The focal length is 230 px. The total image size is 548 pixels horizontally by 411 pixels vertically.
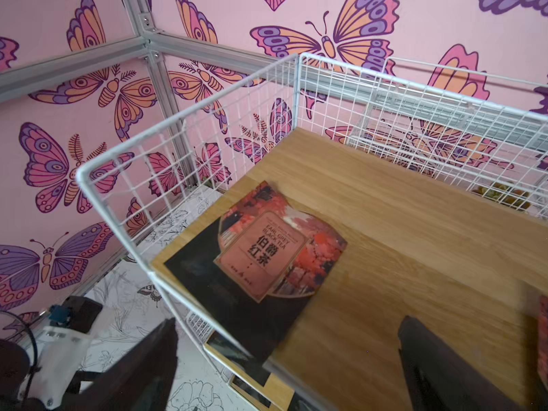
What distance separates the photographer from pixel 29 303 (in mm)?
548

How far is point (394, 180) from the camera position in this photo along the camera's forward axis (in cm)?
20.2

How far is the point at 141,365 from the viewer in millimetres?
78

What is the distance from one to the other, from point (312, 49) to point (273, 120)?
0.556 feet

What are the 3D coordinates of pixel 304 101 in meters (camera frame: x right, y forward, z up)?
(0.066, 0.476, 0.202)

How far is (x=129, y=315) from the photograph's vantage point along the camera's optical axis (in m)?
0.534

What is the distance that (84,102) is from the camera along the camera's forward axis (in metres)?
0.499

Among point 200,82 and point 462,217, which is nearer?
point 462,217

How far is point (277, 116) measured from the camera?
1.730ft

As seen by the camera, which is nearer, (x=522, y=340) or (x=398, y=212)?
(x=522, y=340)

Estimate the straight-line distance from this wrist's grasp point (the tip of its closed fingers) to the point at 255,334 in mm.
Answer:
32

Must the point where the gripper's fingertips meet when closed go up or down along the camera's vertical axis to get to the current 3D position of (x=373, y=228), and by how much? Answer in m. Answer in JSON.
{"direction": "up", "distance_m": 0.033}

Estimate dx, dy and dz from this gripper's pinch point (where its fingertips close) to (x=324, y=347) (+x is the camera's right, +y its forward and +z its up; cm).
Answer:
(1.9, 2.1, -1.8)

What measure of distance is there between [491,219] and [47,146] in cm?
69.1

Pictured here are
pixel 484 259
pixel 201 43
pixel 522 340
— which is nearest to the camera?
pixel 522 340

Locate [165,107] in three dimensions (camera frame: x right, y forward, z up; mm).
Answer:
(-293, 651, 252)

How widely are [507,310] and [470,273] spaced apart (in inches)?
0.97

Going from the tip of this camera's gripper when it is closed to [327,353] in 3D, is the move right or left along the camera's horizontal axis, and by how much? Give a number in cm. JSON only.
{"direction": "right", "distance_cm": 2.0}

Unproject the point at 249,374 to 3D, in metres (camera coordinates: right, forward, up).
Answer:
(-0.025, 0.250, -0.167)

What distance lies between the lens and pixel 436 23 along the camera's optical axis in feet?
0.998

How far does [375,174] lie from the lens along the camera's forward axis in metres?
0.207

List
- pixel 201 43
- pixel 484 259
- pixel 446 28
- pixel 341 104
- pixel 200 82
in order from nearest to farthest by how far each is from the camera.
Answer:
pixel 484 259
pixel 446 28
pixel 341 104
pixel 201 43
pixel 200 82

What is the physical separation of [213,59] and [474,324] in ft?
1.795

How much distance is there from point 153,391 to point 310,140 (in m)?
0.217

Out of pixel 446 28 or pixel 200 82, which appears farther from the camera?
pixel 200 82

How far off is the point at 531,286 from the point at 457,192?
81mm

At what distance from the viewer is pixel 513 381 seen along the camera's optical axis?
0.355 ft
